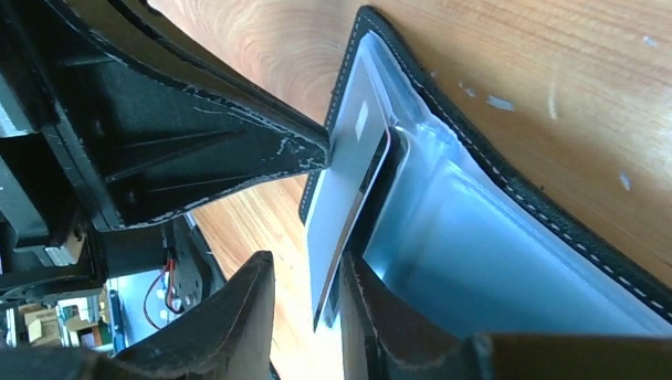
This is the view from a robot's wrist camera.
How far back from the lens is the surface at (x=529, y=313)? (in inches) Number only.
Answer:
4.0
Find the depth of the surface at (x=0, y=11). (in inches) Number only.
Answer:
4.3
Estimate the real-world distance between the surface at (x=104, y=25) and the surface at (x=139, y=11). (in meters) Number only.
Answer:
0.024
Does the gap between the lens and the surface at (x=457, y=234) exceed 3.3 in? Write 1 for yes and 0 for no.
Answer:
1
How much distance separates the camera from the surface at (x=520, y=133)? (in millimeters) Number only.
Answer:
129
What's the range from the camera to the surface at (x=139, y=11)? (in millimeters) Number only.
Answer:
143
